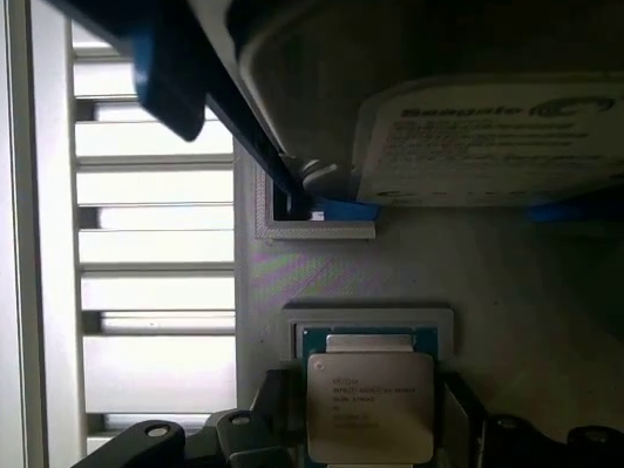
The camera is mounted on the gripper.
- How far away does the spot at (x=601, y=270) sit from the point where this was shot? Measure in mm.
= 156
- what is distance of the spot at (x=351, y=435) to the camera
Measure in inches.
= 5.7
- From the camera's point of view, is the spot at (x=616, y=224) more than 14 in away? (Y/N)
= N
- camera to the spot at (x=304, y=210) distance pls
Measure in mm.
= 147
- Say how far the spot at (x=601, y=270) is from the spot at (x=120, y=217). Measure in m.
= 0.175
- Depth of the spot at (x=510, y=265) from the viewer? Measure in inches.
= 6.2
